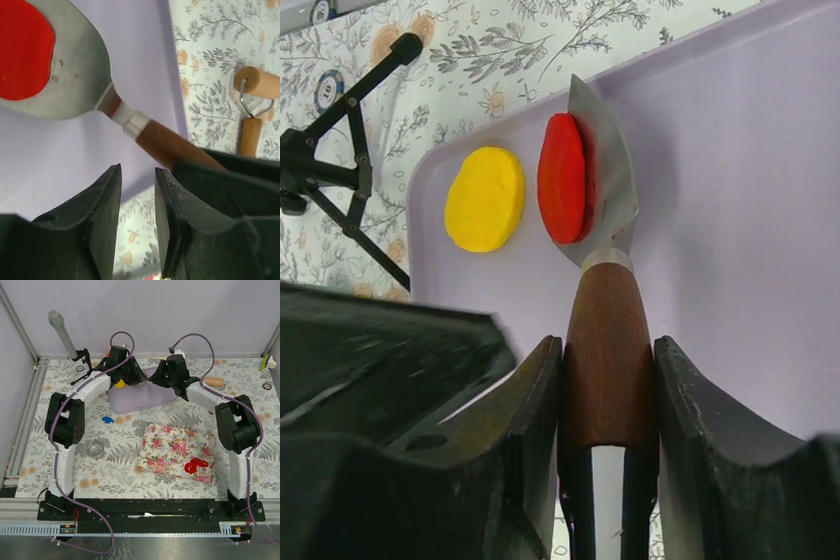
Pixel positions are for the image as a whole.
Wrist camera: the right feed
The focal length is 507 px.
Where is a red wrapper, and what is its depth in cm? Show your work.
Location: (561, 177)
Endpoints: (562, 112), (562, 243)
Span in the image = 243 - 112 = 131 px
Real span ≈ 6.2 cm
Distance = focal length * real span / span in the image = 507 * 6.2 / 131 = 24.0 cm
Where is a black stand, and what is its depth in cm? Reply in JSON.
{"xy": [298, 164], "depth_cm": 32.4}
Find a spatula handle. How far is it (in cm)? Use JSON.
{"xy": [607, 350], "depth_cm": 12.8}
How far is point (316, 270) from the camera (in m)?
0.419
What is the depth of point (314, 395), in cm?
12.9
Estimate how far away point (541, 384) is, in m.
0.104
